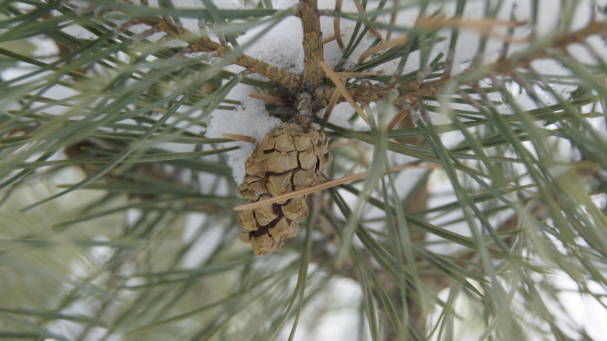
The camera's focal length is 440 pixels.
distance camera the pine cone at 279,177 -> ~148 millimeters
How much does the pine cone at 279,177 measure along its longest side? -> ~48 millimeters
